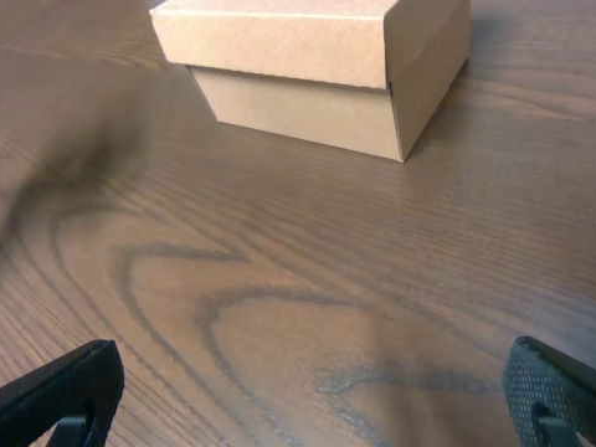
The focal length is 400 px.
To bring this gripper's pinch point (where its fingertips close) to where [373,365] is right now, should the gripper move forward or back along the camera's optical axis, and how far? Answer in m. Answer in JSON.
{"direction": "forward", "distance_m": 0.114}

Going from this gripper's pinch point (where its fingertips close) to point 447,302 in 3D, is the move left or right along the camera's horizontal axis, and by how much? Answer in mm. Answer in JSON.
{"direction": "right", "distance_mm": 79}

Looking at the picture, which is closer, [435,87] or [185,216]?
[435,87]

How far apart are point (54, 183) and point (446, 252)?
0.39 meters

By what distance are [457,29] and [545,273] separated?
0.19 metres

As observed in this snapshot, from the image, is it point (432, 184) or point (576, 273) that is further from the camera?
point (432, 184)

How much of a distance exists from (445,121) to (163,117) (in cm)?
28.5

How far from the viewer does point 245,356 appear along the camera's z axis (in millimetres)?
235

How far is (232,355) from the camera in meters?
0.24

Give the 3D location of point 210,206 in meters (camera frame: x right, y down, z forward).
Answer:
(-0.069, -0.013, 0.321)

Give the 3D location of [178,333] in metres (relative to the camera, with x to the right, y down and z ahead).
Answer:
(-0.076, 0.070, 0.260)

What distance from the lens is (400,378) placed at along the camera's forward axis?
0.661 feet

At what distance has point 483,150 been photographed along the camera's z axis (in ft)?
0.89

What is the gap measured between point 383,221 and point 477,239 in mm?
58

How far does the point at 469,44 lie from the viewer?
0.35 metres

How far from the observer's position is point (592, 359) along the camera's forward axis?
0.588 feet

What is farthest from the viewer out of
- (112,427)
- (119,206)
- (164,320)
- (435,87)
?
(119,206)

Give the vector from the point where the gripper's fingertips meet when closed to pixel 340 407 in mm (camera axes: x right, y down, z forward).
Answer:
(19, 58, 107)

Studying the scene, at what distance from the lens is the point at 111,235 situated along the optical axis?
0.34 m

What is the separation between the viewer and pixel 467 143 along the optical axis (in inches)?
10.98

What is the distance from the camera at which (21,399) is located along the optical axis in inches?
2.76

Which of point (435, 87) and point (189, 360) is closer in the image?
point (189, 360)

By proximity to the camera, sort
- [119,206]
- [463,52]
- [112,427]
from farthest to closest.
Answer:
[119,206]
[463,52]
[112,427]

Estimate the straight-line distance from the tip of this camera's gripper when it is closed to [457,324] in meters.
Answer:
0.14

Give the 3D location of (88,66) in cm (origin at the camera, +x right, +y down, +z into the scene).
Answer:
(-29.7, -22.4, 57.7)

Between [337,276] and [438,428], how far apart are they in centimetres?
9.9

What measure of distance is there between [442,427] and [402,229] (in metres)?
0.12
